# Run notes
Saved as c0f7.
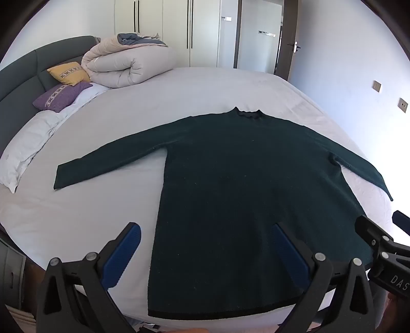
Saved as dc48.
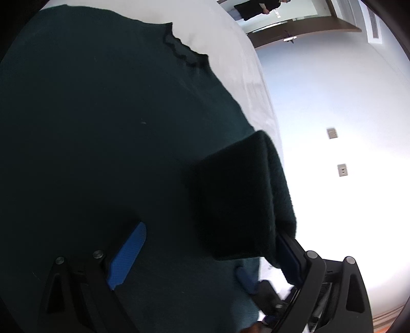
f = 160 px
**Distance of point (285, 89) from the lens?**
1289 millimetres

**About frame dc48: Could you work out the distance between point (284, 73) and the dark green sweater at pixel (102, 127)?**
1899 millimetres

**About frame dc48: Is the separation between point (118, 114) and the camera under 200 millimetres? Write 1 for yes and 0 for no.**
1

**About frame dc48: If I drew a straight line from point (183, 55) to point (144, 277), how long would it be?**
267 millimetres

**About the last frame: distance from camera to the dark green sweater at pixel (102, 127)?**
93 millimetres

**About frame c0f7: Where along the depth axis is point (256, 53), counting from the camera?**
2130 millimetres

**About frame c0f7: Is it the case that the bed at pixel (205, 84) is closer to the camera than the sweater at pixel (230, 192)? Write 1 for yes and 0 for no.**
0

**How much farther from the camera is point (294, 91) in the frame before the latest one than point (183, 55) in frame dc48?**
662 millimetres

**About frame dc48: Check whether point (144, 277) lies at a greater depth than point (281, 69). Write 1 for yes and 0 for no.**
0

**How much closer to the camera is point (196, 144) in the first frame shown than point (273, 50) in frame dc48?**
937 millimetres

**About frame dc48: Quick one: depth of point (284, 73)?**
1299 millimetres

